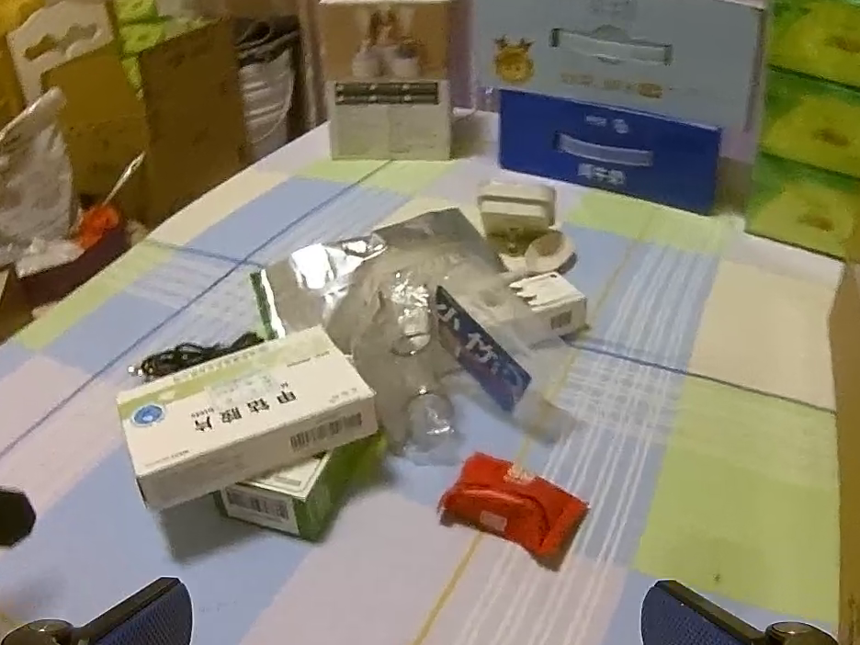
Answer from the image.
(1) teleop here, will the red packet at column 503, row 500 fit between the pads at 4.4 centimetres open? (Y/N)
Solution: Y
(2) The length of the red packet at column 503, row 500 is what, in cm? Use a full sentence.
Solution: End to end, the red packet at column 503, row 500 spans about 6.0 centimetres.
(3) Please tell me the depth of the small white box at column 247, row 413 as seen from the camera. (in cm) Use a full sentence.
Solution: In camera coordinates, the small white box at column 247, row 413 has a depth of 31.3 centimetres.
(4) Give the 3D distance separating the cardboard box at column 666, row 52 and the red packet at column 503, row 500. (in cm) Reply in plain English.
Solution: Straight-line distance, the cardboard box at column 666, row 52 to the red packet at column 503, row 500: 44.7 centimetres.
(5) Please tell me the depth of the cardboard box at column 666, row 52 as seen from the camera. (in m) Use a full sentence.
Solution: The cardboard box at column 666, row 52 is at a depth of 0.512 metres.
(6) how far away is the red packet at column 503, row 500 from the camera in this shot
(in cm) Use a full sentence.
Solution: The red packet at column 503, row 500 is at a depth of 31.6 centimetres.
